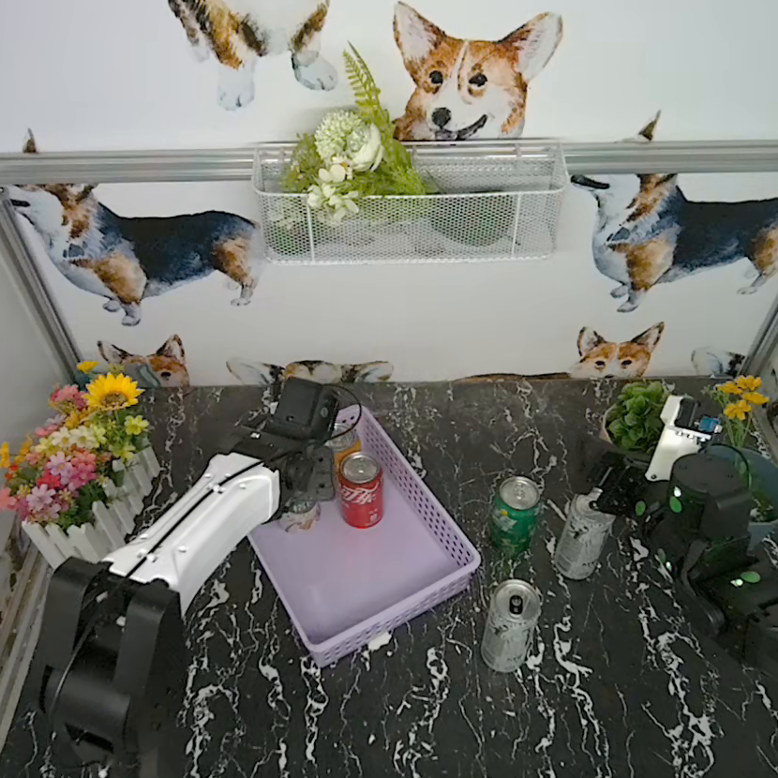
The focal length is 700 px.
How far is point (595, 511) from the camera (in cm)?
90.4
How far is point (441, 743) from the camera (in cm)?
85.5
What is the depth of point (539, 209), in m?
0.992
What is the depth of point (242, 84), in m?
0.883
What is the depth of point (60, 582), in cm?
49.2
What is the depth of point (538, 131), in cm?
94.1
